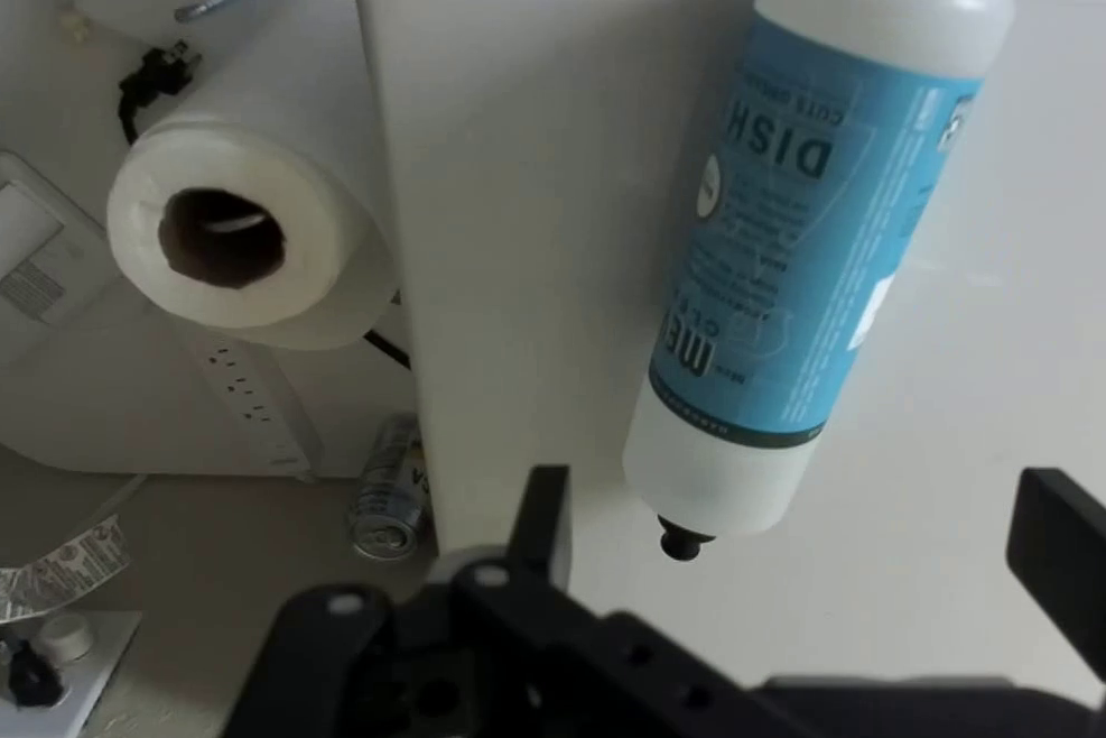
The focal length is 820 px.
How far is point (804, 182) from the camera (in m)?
0.206
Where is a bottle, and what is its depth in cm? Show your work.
Location: (795, 246)
Endpoints: (697, 212), (885, 298)
Size in pixels = sqrt((885 - 697)^2 + (298 - 212)^2) = 207 px
Physical size ≈ 5.8 cm
Distance = focal length * physical size / size in pixels = 820 * 5.8 / 207 = 23.0 cm
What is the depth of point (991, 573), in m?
0.371
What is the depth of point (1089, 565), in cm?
13.2
